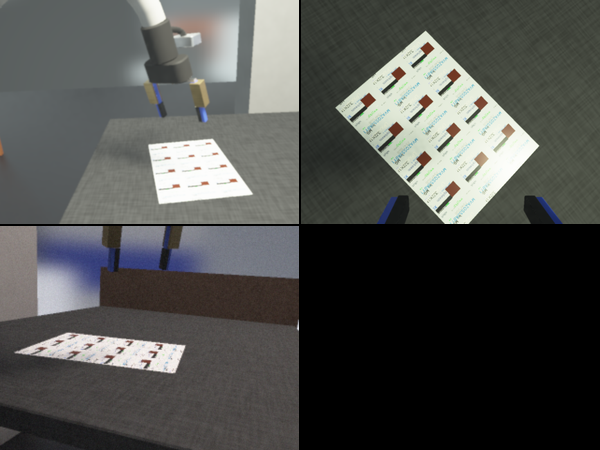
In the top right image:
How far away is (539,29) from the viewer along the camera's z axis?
35.4 centimetres

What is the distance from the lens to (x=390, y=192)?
0.298 meters

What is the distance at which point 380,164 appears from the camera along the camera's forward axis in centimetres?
30.2

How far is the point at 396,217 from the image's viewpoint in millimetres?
123

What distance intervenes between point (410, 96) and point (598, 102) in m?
0.355

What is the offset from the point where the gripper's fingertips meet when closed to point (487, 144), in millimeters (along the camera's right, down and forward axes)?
(52, -17, 170)

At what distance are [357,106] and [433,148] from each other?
0.149m

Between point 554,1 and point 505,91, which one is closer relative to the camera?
point 505,91

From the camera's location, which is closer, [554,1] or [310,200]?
[310,200]

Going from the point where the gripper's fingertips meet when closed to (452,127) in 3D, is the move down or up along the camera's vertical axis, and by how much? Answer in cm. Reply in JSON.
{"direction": "up", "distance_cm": 4.7}

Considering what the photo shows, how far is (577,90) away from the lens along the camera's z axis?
1.131ft

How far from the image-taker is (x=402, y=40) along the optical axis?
331 millimetres

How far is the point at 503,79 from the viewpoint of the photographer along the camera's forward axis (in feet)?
1.103

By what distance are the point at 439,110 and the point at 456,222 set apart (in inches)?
7.43

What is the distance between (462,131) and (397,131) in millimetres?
113

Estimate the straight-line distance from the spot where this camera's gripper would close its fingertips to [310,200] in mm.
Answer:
282

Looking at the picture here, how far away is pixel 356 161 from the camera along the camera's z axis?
29.9 cm

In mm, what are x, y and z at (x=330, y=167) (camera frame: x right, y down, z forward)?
(-197, 92, 295)

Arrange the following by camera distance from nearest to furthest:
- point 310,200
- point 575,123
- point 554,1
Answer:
point 310,200, point 575,123, point 554,1

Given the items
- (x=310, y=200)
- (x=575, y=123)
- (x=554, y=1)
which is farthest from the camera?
(x=554, y=1)

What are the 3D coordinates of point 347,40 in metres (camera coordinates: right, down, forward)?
(-0.185, -0.129, 0.323)

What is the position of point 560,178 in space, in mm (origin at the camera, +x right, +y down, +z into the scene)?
(197, 119, 322)

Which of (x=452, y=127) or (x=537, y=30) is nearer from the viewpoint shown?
(x=452, y=127)

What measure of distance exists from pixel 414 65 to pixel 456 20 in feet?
0.395

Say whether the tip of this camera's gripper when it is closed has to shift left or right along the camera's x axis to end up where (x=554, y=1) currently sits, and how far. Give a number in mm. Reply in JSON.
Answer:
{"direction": "right", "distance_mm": 196}

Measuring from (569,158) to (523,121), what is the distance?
0.347ft

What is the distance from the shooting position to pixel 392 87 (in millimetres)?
319
